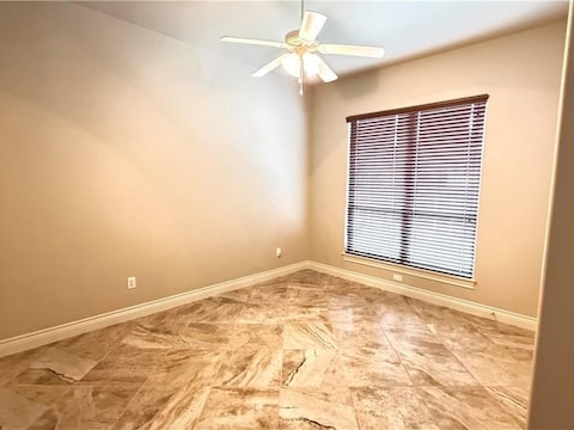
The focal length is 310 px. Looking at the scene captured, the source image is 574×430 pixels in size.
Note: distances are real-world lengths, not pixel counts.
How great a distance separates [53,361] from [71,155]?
65.0 inches

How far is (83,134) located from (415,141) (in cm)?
342

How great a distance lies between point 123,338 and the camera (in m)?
2.79

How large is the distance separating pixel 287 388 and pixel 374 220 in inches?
102

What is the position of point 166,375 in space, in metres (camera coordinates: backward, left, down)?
(-2.27, 0.86, 1.16)

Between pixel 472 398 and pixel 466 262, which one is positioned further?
pixel 466 262

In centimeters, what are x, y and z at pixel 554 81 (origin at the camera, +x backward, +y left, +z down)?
(-266, -239, -119)

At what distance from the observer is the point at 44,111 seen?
2567mm

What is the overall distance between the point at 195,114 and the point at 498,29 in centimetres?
309

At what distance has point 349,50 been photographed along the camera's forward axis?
2258 mm

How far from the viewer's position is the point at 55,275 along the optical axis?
8.93ft

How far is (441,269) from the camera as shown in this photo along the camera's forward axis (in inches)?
139

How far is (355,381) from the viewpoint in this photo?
2181 mm

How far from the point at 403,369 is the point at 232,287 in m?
2.30

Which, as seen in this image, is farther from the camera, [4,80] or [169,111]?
[169,111]

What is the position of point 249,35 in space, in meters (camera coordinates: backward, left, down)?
(-3.08, 0.37, -1.78)

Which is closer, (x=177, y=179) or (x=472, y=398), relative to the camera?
(x=472, y=398)

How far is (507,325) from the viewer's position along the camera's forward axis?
9.89 feet

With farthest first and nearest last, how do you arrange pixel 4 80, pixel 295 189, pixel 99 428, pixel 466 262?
pixel 295 189
pixel 466 262
pixel 4 80
pixel 99 428

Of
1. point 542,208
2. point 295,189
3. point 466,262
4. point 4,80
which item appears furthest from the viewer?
point 295,189

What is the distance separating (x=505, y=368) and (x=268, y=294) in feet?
8.10

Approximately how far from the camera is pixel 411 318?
10.5ft

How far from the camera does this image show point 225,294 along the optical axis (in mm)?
3842
